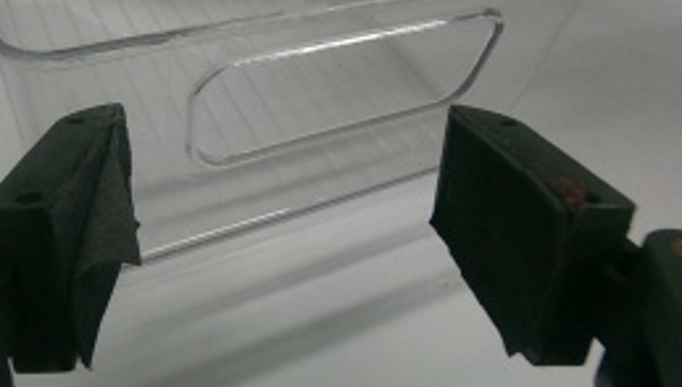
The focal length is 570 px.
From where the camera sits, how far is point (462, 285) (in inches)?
7.05

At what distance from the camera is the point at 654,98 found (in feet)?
0.88

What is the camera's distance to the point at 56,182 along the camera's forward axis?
0.238 feet

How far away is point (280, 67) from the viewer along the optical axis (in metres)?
0.22

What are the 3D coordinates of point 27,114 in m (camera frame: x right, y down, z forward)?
(-0.057, -0.014, 0.096)

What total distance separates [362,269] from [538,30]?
0.08 m

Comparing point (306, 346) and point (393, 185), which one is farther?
point (393, 185)

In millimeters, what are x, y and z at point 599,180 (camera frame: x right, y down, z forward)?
(36, -2, 88)

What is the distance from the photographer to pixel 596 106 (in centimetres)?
25.4

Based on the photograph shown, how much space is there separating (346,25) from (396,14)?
0.044 ft

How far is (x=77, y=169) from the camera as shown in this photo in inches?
3.01

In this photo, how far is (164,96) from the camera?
0.11 metres

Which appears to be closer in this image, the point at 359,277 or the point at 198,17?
the point at 359,277

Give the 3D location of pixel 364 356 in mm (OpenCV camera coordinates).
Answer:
(6, 44, 156)

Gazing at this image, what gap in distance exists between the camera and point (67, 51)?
9.1 centimetres

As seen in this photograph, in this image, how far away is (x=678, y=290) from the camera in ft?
0.24

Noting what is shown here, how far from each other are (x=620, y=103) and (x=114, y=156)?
9.10 inches

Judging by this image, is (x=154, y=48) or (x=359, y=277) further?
(x=359, y=277)

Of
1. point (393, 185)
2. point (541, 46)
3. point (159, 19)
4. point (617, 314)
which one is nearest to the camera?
point (617, 314)

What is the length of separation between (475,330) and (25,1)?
0.673 ft

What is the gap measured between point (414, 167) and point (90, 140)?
0.14 m

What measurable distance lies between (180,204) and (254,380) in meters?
0.06

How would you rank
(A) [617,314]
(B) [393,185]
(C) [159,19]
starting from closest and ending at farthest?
(A) [617,314]
(B) [393,185]
(C) [159,19]
